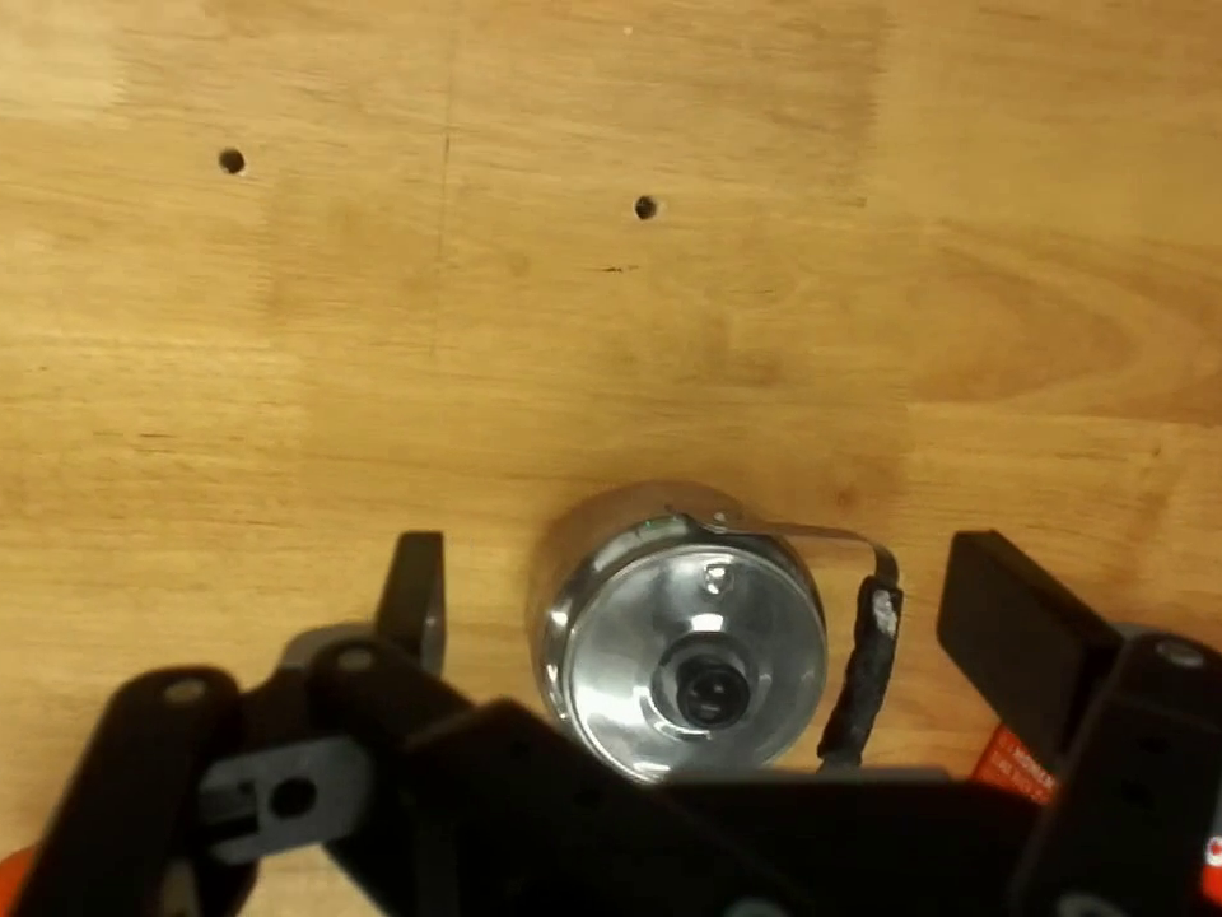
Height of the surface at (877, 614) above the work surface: 6.6 cm
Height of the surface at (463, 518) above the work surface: 0.0 cm
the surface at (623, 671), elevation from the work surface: 7.3 cm
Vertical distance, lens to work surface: 37.4 cm
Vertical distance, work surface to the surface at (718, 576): 7.3 cm
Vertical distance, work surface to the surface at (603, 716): 7.2 cm
